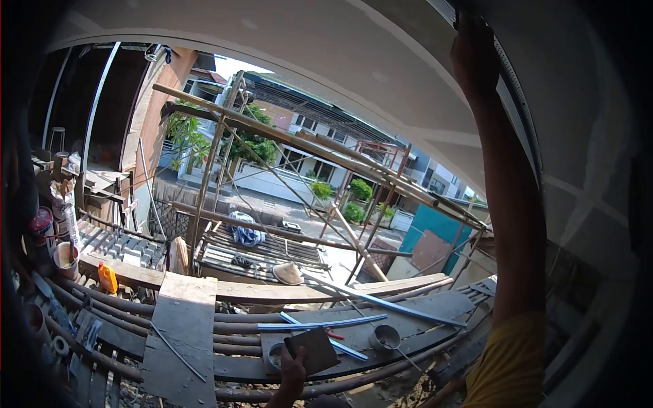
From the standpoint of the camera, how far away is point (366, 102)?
117.9 centimetres

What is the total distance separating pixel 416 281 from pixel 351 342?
3.923ft

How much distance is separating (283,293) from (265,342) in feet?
1.391

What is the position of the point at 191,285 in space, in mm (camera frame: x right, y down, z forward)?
(-785, 469, 965)

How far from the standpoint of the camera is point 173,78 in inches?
96.56

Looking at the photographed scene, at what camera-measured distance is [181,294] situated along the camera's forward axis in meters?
0.872

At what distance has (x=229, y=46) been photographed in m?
0.796

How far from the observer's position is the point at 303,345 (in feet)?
1.380

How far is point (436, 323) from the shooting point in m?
1.346

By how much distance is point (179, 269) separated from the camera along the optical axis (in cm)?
286.3

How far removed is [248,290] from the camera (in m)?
1.162

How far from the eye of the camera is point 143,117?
6.634ft

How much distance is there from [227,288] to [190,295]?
0.812ft

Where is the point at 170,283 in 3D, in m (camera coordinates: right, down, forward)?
(-0.889, 0.447, 0.881)

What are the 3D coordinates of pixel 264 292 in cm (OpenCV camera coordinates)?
(-38.9, 55.0, 119.5)
